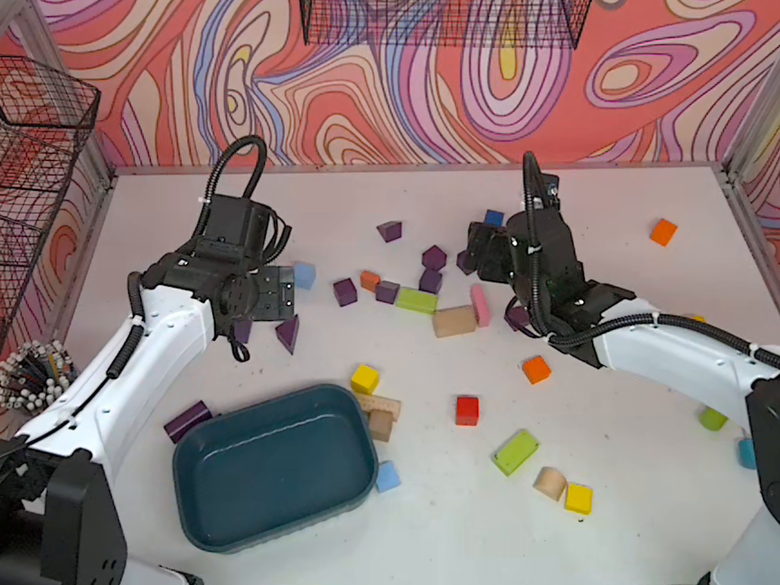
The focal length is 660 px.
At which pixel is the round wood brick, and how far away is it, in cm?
(550, 481), 86.1 cm
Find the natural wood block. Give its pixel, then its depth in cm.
(450, 322), 101.7 cm
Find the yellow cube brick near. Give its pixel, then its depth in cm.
(579, 500), 85.0 cm
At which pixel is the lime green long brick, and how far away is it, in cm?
(425, 303), 104.0 cm
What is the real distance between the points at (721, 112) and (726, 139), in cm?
7.0
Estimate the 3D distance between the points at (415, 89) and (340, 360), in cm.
48.0
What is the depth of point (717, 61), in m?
1.100
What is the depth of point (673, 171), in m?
1.252
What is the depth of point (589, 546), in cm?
83.1
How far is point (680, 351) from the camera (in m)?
0.567
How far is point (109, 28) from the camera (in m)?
1.039
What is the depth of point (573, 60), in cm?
110.3
